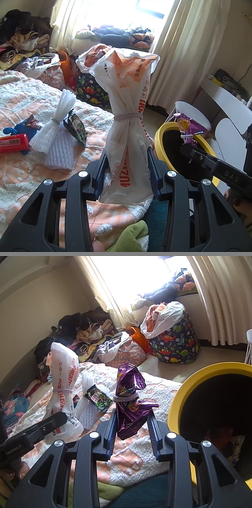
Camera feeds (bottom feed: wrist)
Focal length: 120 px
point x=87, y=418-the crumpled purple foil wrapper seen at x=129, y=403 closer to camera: the crumpled purple foil wrapper seen at x=129, y=403
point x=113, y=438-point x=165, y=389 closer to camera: point x=113, y=438
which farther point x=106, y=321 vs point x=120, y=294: point x=106, y=321
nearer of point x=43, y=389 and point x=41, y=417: point x=41, y=417
